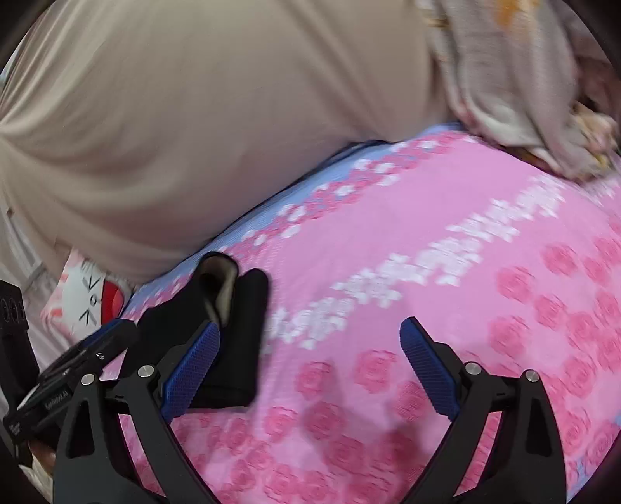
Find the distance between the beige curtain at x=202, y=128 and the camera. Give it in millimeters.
390mm
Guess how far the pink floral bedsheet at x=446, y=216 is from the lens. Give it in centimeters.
23.8cm
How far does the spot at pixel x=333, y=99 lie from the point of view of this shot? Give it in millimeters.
407mm
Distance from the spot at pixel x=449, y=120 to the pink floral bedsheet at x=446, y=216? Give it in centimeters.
34.3cm
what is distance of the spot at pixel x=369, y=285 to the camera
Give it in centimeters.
22.7cm
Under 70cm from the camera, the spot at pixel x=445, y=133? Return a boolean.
True
